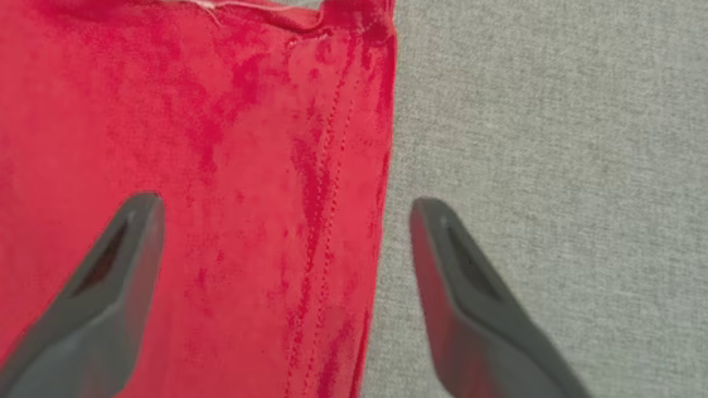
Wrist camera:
Depth of the spot at (263, 95) from the viewer, in mm? Number only.

185

what depth is the spot at (581, 250) at
(Unit: mm) Number only.

200

Could you estimate how far the spot at (319, 107) is from the camera, in mm? Number only.

186

Tell me the distance from the viewpoint to the spot at (447, 102). (Unit: mm) Number only.

205

Report the point-to-point distance between the spot at (581, 250) and the spot at (447, 102). (Unit: mm) Number only.

60

What's the 3D distance the spot at (263, 52) to the spot at (263, 95), in mm? Number only.

15

Estimate how far the spot at (306, 74) lies from the spot at (609, 219) in the physical scene. (Unit: mm) Number only.

104

Would you say the spot at (306, 74) sits under 100mm away from the camera?

no

